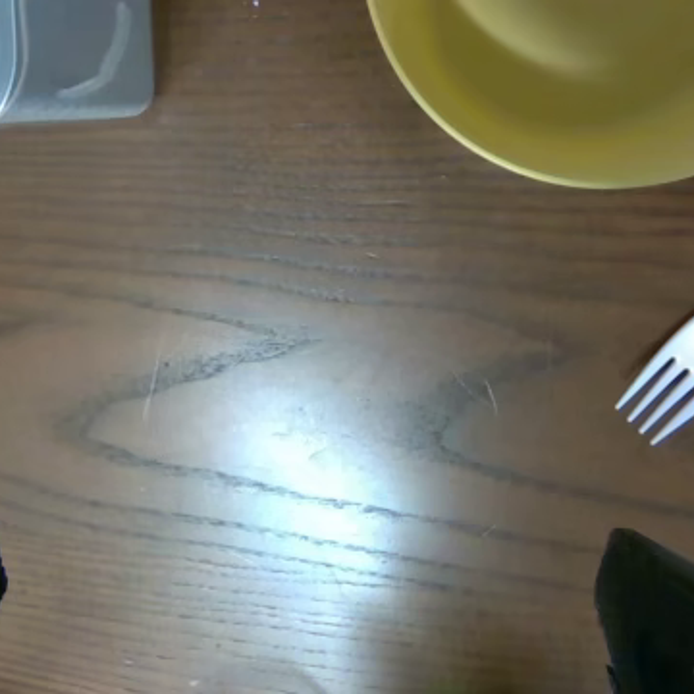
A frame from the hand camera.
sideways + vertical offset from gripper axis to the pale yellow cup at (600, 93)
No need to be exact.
9 cm right and 6 cm up
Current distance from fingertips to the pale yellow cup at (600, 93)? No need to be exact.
16 cm
